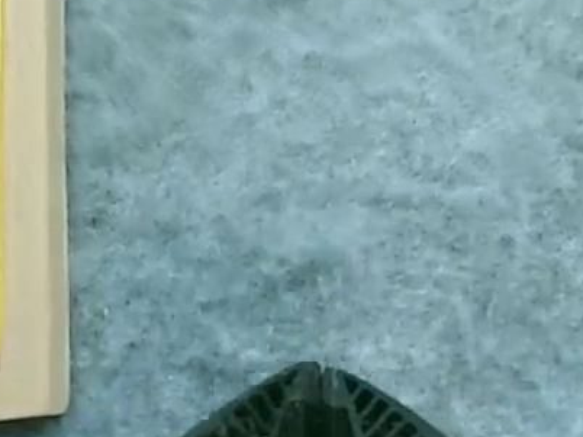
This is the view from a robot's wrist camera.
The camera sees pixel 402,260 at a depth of 135 millimeters.
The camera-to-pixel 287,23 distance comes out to 153 millimeters.
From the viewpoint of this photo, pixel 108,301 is 144 millimeters away.
